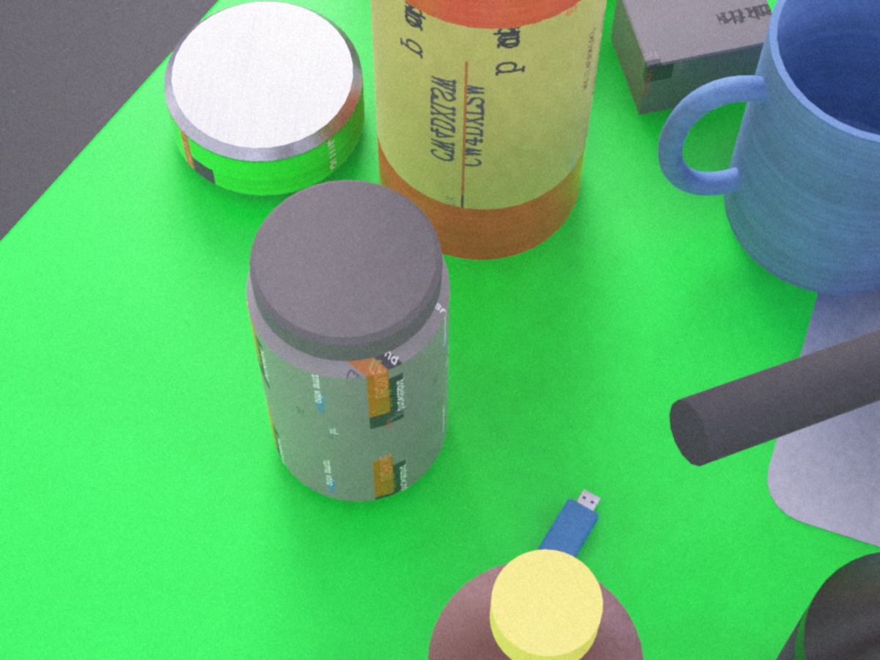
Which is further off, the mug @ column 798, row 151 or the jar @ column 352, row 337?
mug
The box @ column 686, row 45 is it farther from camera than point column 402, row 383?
Yes
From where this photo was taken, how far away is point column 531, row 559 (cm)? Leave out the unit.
45.7
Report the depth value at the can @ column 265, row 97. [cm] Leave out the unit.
70.7
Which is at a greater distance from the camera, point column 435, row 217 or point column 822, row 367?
point column 435, row 217
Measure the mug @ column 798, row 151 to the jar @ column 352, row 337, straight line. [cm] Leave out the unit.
20.1
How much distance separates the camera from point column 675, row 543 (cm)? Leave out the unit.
65.0
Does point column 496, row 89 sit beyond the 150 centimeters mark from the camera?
No
